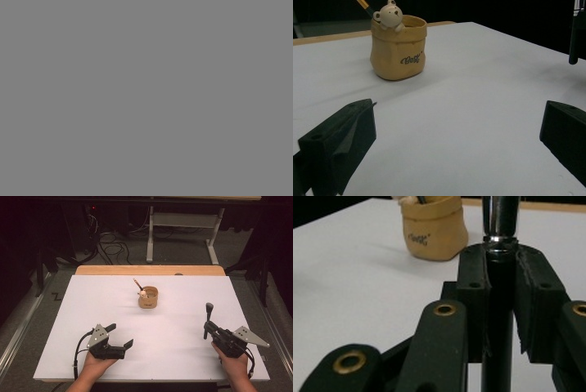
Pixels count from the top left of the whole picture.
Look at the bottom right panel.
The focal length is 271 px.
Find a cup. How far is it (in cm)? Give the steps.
Position in the image: (435, 223)
Opposite edges: (404, 228), (463, 220)
Size in the image = √((463 - 404)² + (228 - 220)²) = 60 px
Actual size ≈ 7.5 cm
Depth = focal length · actual size / size in the image = 271 · 7.5 / 60 = 33.9 cm
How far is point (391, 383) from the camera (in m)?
0.06
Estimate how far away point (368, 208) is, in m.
0.63
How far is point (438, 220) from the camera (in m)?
0.32
